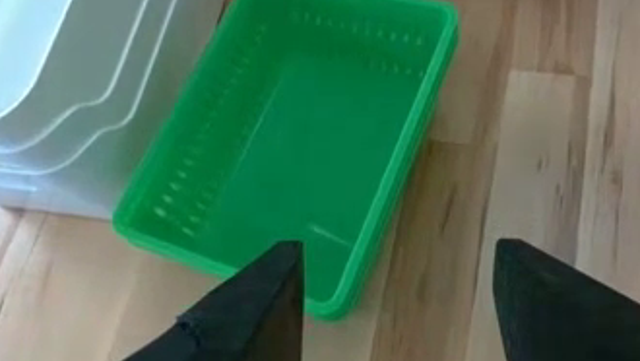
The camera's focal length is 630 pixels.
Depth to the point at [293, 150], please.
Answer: approximately 36 centimetres
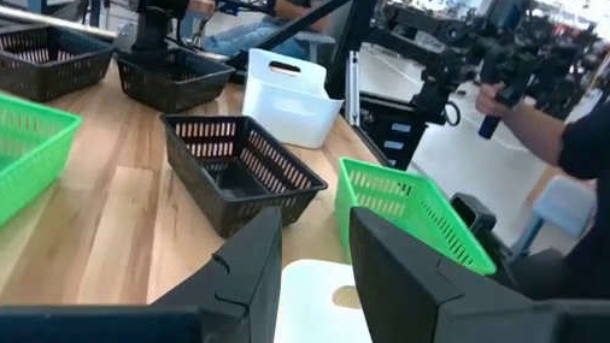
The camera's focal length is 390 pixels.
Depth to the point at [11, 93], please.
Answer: approximately 46 centimetres
